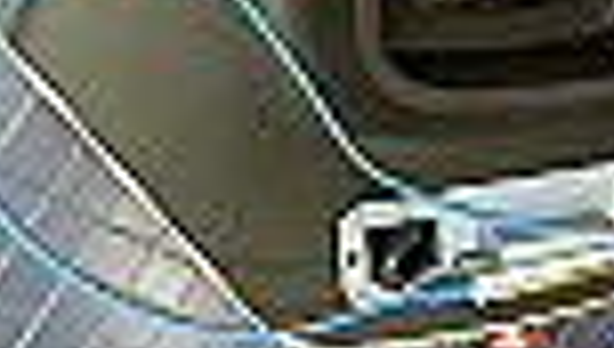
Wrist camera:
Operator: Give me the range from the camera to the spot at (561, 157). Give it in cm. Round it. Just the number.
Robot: 38
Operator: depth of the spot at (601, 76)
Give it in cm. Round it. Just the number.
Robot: 35
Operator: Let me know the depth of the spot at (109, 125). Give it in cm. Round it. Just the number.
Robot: 31
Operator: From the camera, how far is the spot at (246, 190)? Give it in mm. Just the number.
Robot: 333
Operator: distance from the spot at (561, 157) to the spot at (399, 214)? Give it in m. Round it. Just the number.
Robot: 0.10
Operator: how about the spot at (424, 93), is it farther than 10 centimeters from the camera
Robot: Yes
